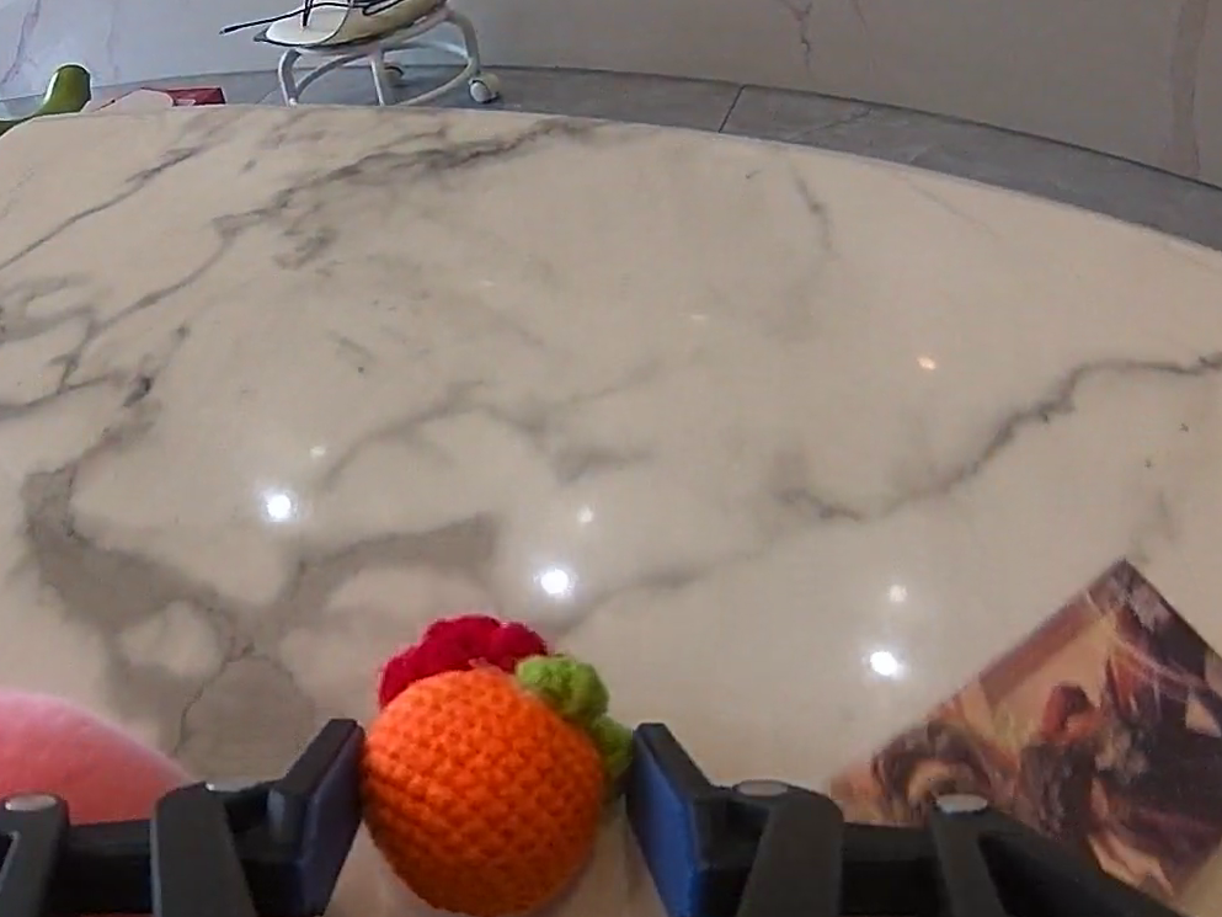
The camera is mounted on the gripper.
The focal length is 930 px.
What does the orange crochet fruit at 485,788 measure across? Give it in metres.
Something like 0.035 metres.

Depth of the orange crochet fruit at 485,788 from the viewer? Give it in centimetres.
Depth: 11.6 centimetres.

